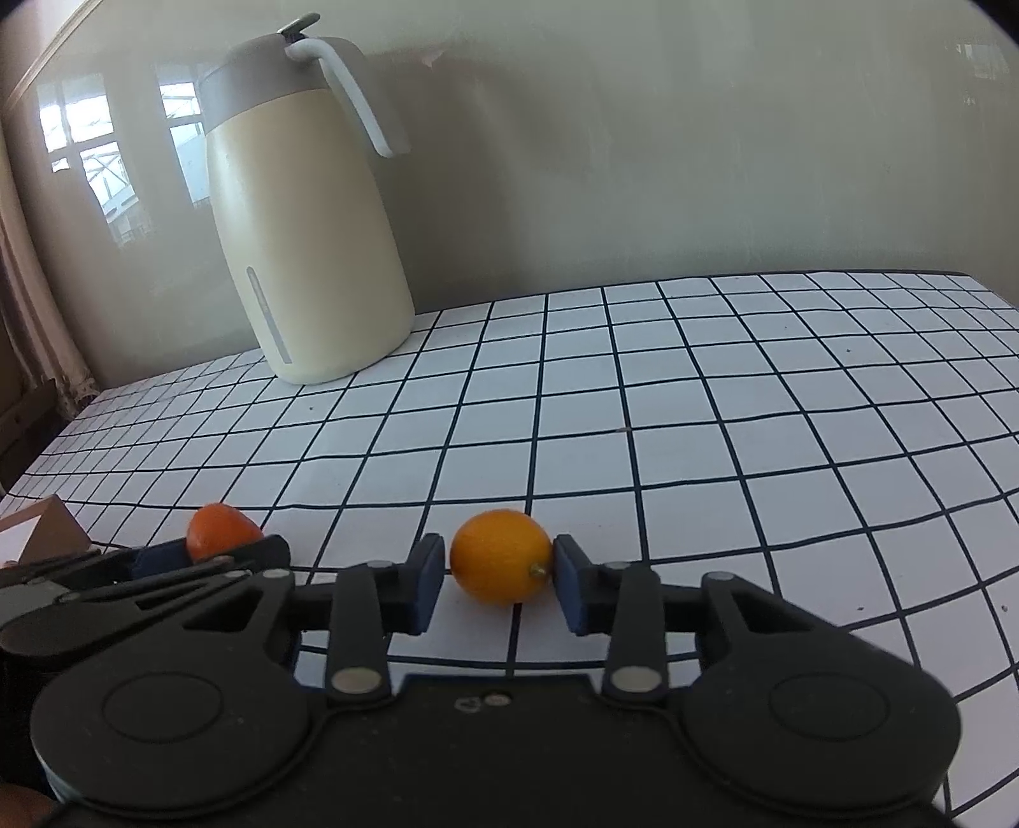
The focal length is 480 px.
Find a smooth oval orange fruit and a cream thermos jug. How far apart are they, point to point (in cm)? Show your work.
Smooth oval orange fruit: pixel (500, 553), depth ~ 13.5 cm
Cream thermos jug: pixel (306, 237), depth ~ 28.8 cm
Offset in the image plane ~ 21.4 cm
Depth offset = 28.8 - 13.5 = 15.3 cm
Total distance = sqrt(offset in the image plane**2 + depth offset**2) = sqrt(21.4**2 + 15.3**2) = 26.3 cm
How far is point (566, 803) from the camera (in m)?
0.04
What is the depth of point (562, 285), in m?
0.42
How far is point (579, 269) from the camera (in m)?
0.41
